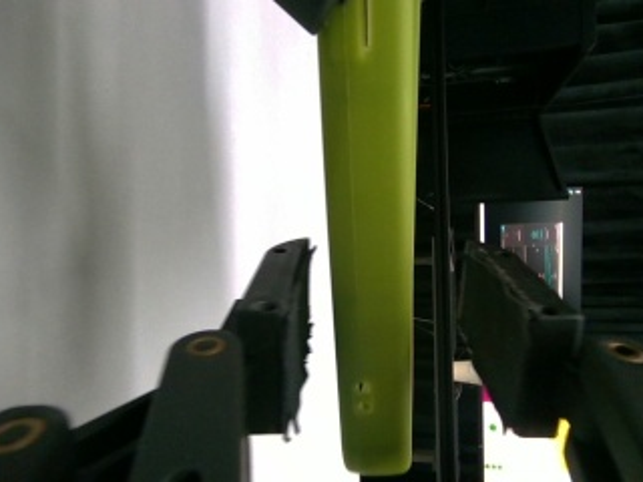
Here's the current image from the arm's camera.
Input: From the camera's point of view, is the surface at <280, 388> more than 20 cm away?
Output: No.
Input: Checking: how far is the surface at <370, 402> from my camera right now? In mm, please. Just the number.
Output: 87
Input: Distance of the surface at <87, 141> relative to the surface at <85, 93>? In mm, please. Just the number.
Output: 15
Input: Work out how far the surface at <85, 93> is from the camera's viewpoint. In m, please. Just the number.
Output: 0.136
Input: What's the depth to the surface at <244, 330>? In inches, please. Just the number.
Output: 2.9
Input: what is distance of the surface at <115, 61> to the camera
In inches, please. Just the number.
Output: 5.8
